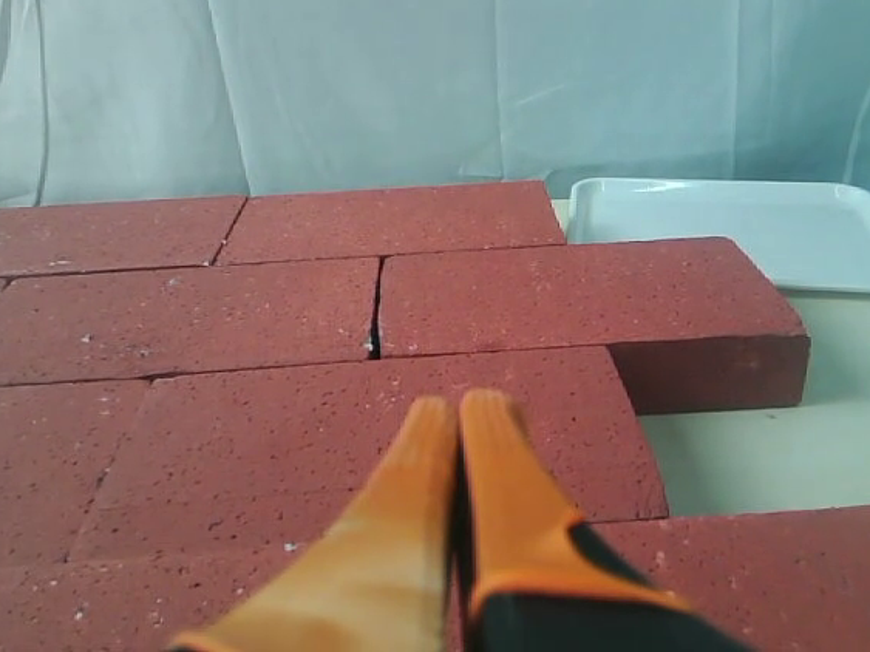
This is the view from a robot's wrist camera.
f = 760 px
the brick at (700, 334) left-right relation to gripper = Right.
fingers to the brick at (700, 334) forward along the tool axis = 10.6 in.
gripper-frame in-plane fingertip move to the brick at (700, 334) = Right by 5.2 in, down by 4.6 in.
